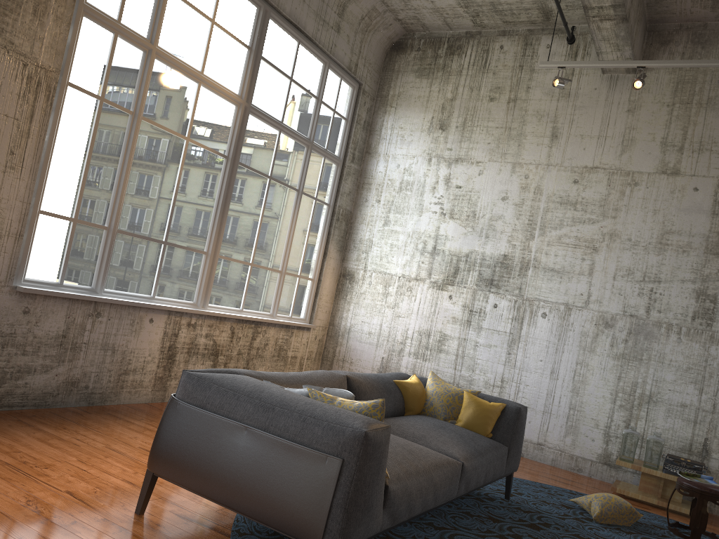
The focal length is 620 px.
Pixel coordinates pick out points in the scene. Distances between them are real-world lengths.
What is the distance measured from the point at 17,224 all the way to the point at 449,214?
202 inches

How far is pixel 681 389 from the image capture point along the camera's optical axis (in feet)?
21.8

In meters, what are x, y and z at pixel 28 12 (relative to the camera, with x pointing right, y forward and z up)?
(-2.38, 4.48, 2.00)

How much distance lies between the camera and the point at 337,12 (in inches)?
304

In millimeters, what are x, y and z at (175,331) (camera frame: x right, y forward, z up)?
(-1854, 6261, -423)

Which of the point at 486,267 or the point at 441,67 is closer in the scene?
the point at 486,267

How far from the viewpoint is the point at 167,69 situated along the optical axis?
5720mm

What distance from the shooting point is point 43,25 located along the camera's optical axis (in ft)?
15.1

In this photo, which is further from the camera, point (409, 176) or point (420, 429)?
point (409, 176)

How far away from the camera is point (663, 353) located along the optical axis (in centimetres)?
679

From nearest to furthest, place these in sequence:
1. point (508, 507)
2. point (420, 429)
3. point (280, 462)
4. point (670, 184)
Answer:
point (280, 462) → point (420, 429) → point (508, 507) → point (670, 184)

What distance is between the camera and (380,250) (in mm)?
8564

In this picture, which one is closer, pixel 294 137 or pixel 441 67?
pixel 294 137

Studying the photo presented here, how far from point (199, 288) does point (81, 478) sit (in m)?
3.03

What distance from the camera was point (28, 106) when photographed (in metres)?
4.59

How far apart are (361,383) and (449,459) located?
957 mm

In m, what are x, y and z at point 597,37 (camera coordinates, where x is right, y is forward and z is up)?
(2.52, 6.61, 2.68)

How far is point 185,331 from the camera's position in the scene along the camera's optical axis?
6.39m

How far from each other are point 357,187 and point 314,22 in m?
2.32

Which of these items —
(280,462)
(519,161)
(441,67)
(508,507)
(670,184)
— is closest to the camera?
(280,462)

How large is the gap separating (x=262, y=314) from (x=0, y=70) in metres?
3.90

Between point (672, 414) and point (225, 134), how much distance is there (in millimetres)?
5603

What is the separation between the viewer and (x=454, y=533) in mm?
4132
